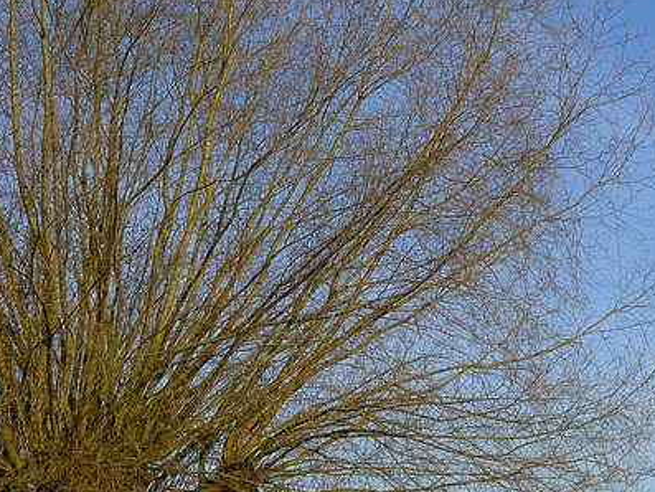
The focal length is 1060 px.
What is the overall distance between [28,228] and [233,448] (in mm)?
3014

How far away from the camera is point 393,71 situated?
1055 centimetres

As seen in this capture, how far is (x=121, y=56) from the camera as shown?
1022cm

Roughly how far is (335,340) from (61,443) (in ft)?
9.07

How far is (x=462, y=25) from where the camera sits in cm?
1056

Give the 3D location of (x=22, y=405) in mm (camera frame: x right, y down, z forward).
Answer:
(-2793, 1459, 9380)

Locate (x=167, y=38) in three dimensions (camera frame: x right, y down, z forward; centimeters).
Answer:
(-158, -204, 1040)

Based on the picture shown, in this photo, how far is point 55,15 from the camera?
10.1 metres

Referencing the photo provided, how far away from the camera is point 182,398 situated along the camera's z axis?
10146mm

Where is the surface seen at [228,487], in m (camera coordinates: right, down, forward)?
(-1.00, 2.46, 10.64)

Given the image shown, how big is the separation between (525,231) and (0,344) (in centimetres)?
497

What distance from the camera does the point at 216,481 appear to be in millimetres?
10359

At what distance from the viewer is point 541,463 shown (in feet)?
33.1

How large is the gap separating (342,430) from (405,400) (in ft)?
2.60

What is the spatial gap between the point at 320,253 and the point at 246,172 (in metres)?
1.07

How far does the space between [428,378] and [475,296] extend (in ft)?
2.91

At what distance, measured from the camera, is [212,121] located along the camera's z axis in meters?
10.3

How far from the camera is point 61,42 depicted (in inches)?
400
